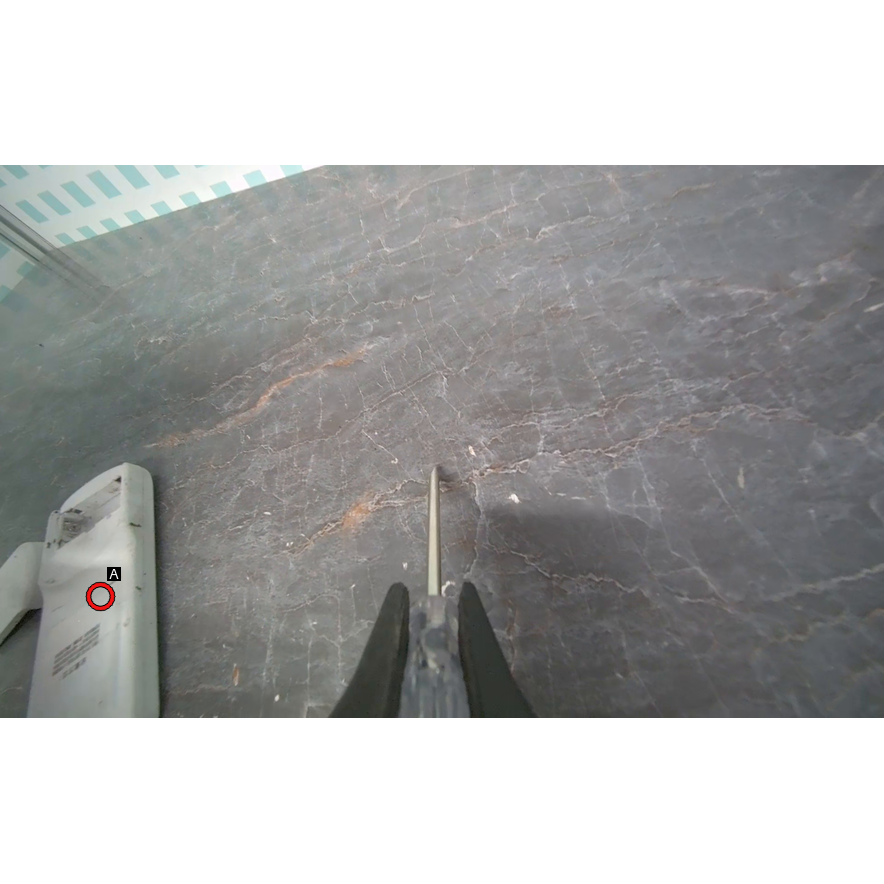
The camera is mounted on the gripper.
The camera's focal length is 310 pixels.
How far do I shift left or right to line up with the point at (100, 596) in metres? 0.170 m to the left to line up with the point at (100, 596).
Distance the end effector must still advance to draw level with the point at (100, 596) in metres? 0.046 m more.
